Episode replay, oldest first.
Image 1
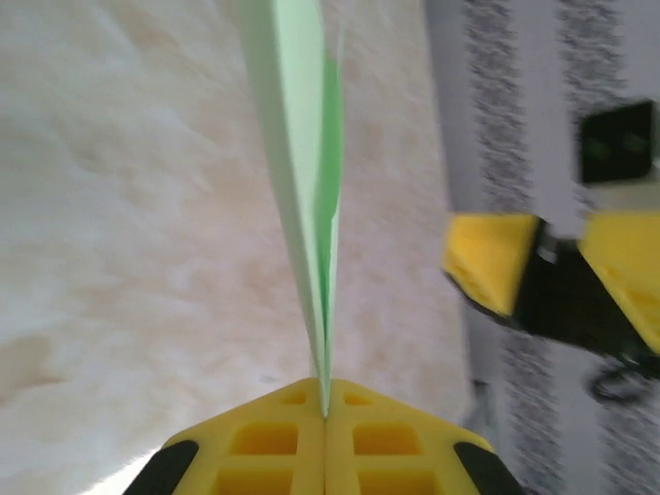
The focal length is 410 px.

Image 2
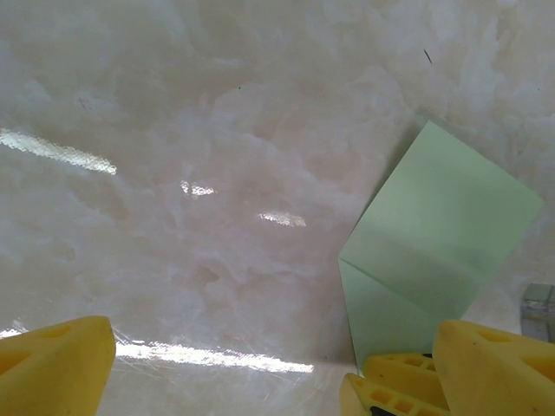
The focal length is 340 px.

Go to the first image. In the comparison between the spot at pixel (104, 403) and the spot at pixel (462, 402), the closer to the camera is the spot at pixel (104, 403).
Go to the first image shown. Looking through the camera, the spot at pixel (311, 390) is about eight centimetres away.
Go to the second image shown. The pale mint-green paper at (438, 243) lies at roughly twenty-two centimetres from the camera.
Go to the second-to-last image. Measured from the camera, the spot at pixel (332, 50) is forty centimetres away.
